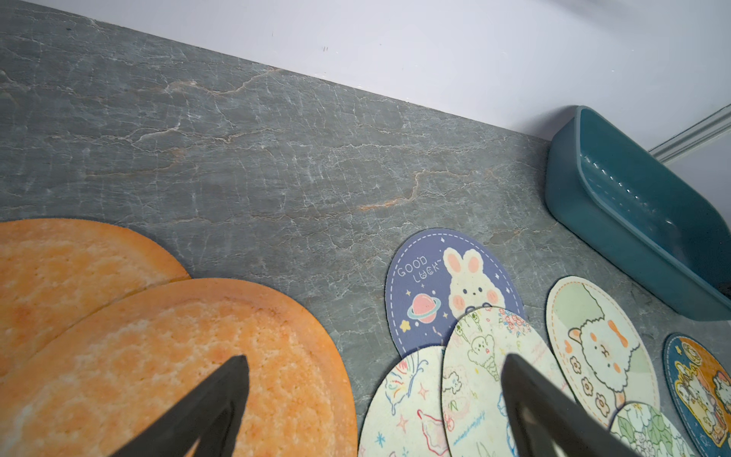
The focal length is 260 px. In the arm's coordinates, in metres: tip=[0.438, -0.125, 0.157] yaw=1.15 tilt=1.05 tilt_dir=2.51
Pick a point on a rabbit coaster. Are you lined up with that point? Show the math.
Rabbit coaster: pixel (445, 280)
Where the gripper would land if it went straight down: (309, 380)
Offset right in the image: about 0.141 m
Offset up in the image: about 0.094 m
Image right, in the arm's axes = (cos(yaw), sin(yaw)) = (cos(1.15), sin(1.15)) = (0.408, 0.913)
Image up, in the arm's axes = (-sin(yaw), cos(yaw)) = (-0.913, 0.408)
Move = offset right * image right + offset up * image up = 0.141 * (0.408, 0.913) + 0.094 * (-0.913, 0.408) = (-0.028, 0.167) m
New position = tip + move = (0.438, -0.125) + (-0.028, 0.167) = (0.410, 0.042) m
Length of the move = sqrt((-0.028)^2 + 0.167^2) = 0.169 m
Lined up (within 0.02 m)? 0.169 >= 0.02, so no
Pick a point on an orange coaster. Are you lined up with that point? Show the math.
Orange coaster: pixel (95, 387)
Where the gripper would land if it went straight down: (309, 380)
Offset right in the image: about -0.133 m
Offset up in the image: about -0.005 m
Image right, in the arm's axes = (cos(yaw), sin(yaw)) = (cos(1.15), sin(1.15)) = (0.408, 0.913)
Image up, in the arm's axes = (-sin(yaw), cos(yaw)) = (-0.913, 0.408)
Move = offset right * image right + offset up * image up = -0.133 * (0.408, 0.913) + (-0.005) * (-0.913, 0.408) = (-0.050, -0.123) m
New position = tip + move = (0.438, -0.125) + (-0.050, -0.123) = (0.388, -0.248) m
Length of the move = sqrt((-0.050)^2 + (-0.123)^2) = 0.133 m
Lined up (within 0.02 m)? 0.133 >= 0.02, so no
